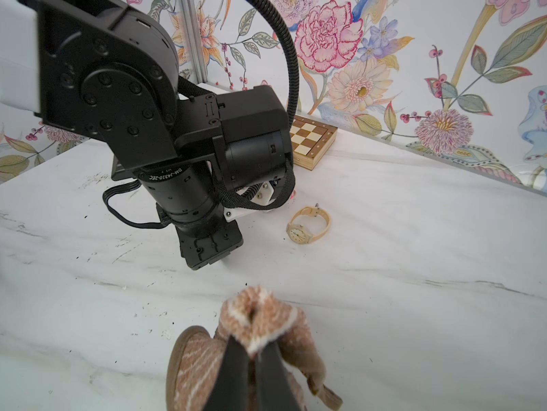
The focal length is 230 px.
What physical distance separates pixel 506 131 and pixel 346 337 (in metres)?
0.460

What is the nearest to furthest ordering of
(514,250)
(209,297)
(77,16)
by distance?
(77,16) → (209,297) → (514,250)

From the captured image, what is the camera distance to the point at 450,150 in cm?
51.6

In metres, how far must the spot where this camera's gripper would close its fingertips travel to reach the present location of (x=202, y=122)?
0.122

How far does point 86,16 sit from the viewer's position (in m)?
0.092

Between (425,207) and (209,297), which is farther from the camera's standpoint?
(425,207)

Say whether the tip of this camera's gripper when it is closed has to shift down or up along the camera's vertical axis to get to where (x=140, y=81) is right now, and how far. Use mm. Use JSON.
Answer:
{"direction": "up", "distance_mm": 104}

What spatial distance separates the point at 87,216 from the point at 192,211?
0.330 metres

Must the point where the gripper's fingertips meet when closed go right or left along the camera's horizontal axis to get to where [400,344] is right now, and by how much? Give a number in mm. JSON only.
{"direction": "right", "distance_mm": 152}

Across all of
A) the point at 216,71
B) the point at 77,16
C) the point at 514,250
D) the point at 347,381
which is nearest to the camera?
the point at 77,16

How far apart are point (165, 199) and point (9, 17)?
120 mm

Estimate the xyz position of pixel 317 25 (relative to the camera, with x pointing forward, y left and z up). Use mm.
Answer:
(522, -97, 381)

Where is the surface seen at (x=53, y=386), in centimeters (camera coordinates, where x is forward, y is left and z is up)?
(23.7, 24.6, -18.9)

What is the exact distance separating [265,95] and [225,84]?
0.707m

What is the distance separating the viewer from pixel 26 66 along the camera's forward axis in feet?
0.276

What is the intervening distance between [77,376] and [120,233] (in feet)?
0.612

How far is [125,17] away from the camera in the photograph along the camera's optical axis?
0.371 feet

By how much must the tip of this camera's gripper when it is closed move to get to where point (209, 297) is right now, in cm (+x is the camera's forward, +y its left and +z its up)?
(20.8, 7.8, -6.7)

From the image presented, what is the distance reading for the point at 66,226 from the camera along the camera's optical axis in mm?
370

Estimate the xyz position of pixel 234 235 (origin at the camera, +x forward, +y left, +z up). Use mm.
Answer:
(255, 46, -31)

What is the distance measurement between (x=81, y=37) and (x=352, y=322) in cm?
33.7

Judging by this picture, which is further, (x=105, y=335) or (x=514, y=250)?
(x=514, y=250)

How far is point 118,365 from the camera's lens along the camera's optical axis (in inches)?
9.94

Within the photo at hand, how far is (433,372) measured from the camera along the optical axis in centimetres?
26.8

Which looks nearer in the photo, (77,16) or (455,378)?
(77,16)

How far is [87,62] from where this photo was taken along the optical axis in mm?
95

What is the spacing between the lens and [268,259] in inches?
13.52
